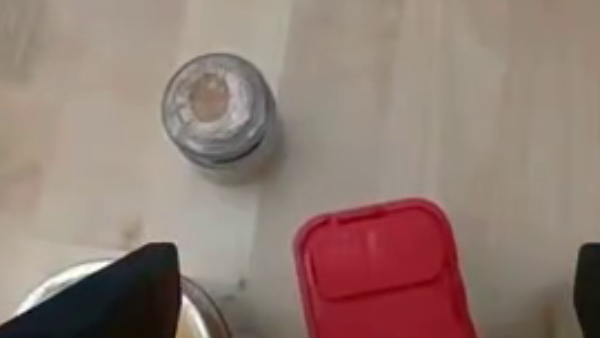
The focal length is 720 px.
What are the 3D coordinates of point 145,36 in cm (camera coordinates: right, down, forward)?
(-6.8, -5.9, 31.9)

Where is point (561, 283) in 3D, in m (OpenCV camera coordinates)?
(0.104, 0.046, 0.287)

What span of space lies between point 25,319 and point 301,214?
22.2 centimetres

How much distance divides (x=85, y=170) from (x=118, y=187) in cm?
1.7

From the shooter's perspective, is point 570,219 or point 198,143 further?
point 570,219

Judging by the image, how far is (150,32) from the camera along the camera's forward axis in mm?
319

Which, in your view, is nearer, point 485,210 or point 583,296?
point 583,296

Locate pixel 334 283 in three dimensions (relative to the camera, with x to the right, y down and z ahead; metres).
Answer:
(0.010, 0.034, 0.213)

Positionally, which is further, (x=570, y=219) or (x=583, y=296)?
(x=570, y=219)

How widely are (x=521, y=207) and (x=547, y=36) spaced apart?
0.249 feet

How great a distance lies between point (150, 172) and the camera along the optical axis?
30.7 centimetres

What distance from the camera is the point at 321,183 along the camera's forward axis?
302 millimetres

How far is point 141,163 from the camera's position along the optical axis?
308 millimetres

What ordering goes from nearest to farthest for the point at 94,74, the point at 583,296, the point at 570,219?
1. the point at 583,296
2. the point at 570,219
3. the point at 94,74

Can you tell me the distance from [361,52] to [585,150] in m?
0.103

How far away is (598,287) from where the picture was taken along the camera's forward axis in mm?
100

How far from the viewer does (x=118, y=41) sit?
1.049 feet

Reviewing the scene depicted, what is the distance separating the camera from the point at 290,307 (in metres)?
0.292

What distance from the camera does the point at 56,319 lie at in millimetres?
79

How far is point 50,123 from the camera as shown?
1.029 feet

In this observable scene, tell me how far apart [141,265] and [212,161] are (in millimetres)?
168

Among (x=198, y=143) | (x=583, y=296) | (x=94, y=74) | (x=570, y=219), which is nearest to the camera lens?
(x=583, y=296)
